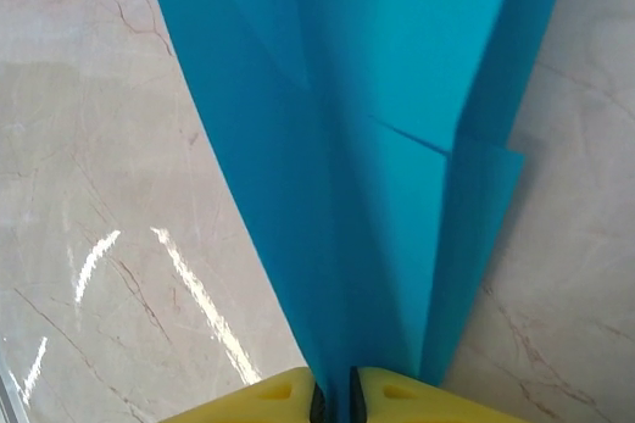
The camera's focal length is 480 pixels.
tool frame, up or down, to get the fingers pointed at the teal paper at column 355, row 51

Up.

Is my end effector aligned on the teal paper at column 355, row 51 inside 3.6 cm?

No.

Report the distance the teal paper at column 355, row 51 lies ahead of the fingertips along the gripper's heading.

Approx. 35 mm.

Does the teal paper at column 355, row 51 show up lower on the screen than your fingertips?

No.

